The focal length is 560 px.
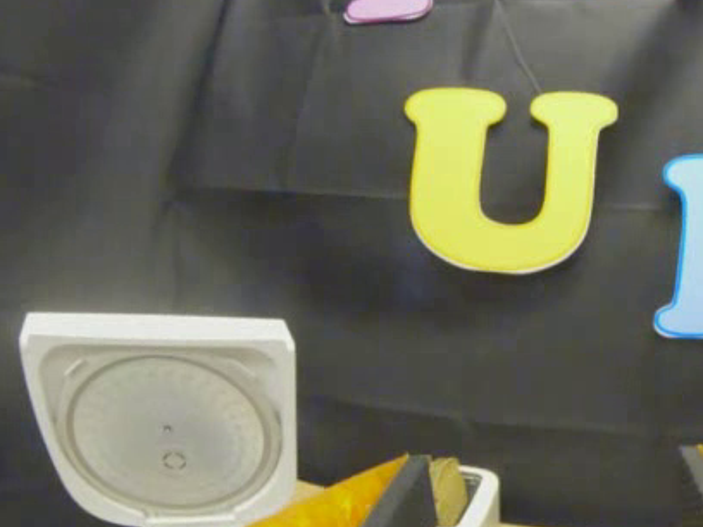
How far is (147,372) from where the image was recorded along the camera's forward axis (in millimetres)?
465

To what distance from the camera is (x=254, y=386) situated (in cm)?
51.0

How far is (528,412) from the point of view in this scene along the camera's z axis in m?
0.848

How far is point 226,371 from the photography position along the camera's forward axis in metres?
0.494

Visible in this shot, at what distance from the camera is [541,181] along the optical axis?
85.2 centimetres

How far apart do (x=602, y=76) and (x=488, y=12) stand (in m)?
0.264

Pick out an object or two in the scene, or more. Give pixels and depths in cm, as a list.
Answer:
- white rice cooker [166, 457]: 50.2 cm

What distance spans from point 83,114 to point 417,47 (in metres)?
0.661

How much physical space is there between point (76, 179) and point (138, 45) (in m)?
0.331

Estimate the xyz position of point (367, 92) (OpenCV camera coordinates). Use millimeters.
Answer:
(17, -360, 990)

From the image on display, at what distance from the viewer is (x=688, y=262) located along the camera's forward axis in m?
0.721

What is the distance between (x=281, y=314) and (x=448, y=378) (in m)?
0.343

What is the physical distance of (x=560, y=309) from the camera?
82.2 centimetres

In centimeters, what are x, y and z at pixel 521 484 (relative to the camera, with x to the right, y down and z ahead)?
(26.4, 44.5, 85.8)

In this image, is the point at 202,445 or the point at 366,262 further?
the point at 366,262

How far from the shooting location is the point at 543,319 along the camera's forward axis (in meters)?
0.834

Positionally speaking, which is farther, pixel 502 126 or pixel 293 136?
pixel 293 136

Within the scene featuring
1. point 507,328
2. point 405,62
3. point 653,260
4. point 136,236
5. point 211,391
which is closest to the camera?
point 211,391
